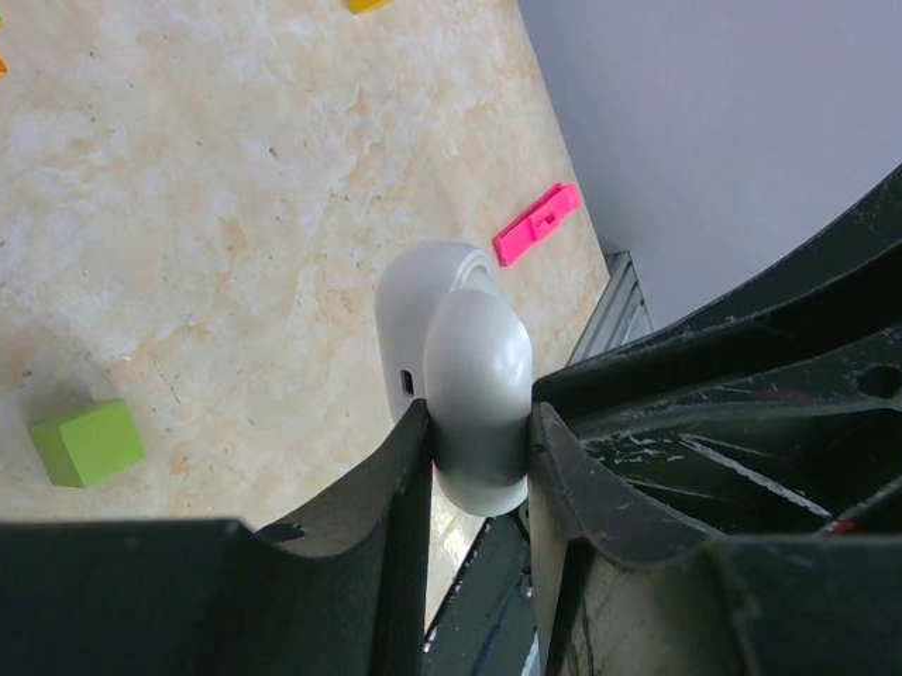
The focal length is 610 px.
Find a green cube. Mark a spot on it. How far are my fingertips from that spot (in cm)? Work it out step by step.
Where the fingertips would meet: at (483, 417), depth ≈ 14.9 cm
Green cube: at (89, 440), depth ≈ 22.2 cm
Ahead = object depth − fingertip depth = 22.2 − 14.9 = 7.3 cm
Right of the fingertips ≈ -14.5 cm
Down from the fingertips ≈ 1.8 cm
Total distance = √(ahead² + right² + down²) = √(7.3² + (-14.5)² + 1.8²) = 16.3 cm
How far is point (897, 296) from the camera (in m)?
0.156
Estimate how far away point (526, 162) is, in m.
0.582
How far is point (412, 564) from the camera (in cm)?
9.0
